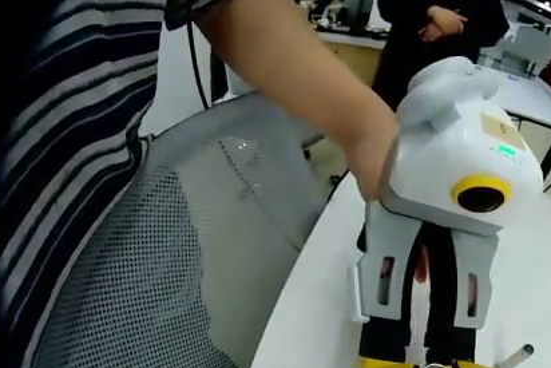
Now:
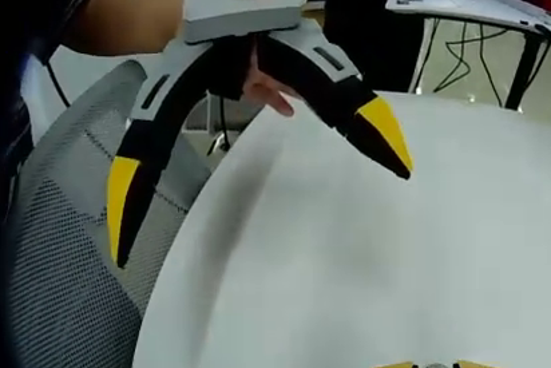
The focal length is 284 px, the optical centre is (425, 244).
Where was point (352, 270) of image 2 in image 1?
hidden
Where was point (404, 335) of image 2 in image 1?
[485, 344]
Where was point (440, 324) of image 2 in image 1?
[505, 340]
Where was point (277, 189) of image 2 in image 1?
hidden
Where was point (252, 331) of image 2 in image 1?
hidden
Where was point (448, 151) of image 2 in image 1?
hidden
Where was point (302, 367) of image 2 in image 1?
[424, 359]
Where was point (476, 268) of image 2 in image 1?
[524, 309]
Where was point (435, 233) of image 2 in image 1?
[499, 284]
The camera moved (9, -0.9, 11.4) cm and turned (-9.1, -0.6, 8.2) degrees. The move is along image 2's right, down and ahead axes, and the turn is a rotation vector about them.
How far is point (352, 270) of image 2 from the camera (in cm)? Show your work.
Same point in image 1: hidden, so can't triangulate
Depth: about 19.9 cm
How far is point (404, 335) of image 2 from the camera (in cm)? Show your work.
Same point in image 1: (485, 344)
Lens distortion: too large to triangulate
Depth: about 17.6 cm
